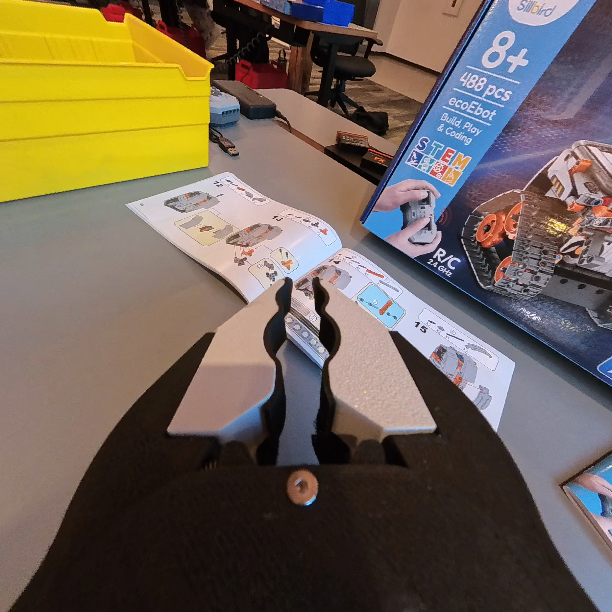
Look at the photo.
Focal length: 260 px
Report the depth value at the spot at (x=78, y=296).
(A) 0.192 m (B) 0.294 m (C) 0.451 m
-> A
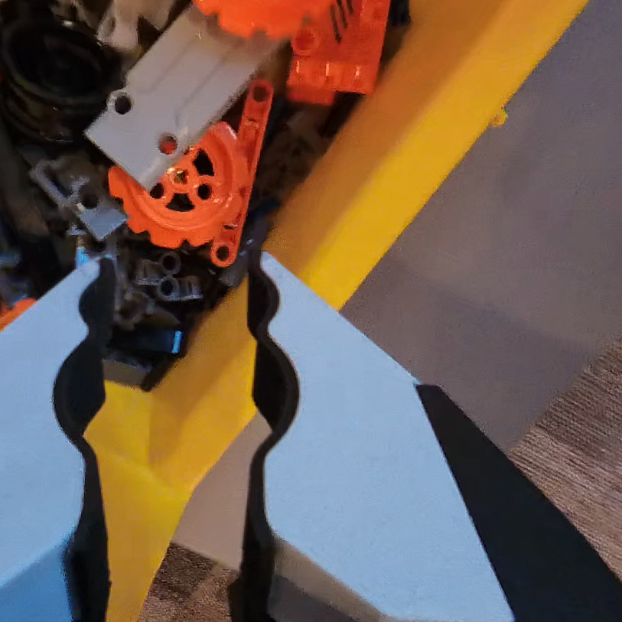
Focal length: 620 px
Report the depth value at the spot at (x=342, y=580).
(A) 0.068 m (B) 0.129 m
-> A
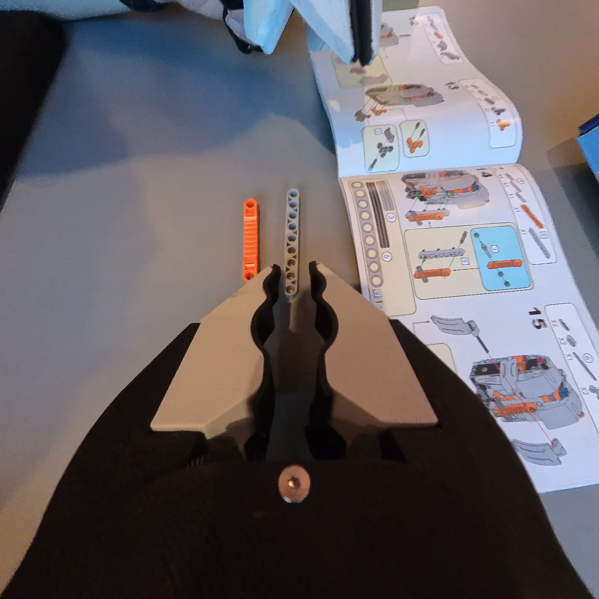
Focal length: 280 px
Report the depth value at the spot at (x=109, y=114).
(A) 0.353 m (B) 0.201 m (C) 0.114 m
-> B
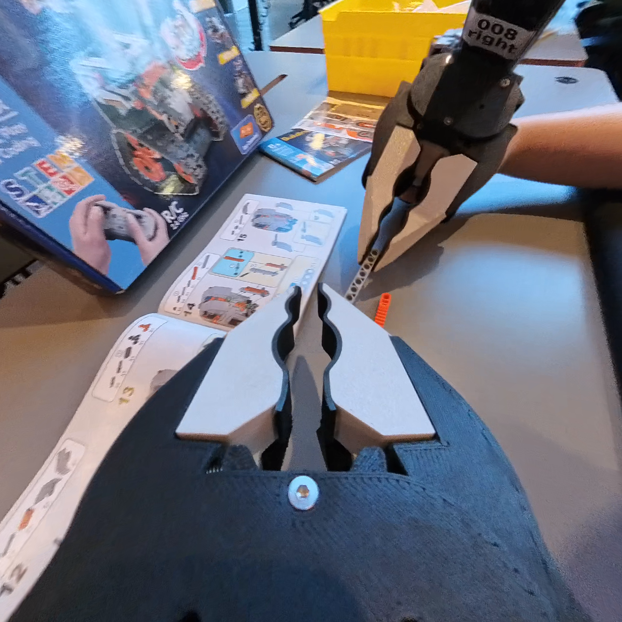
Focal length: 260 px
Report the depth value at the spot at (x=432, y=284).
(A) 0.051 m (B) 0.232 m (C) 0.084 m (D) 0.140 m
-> B
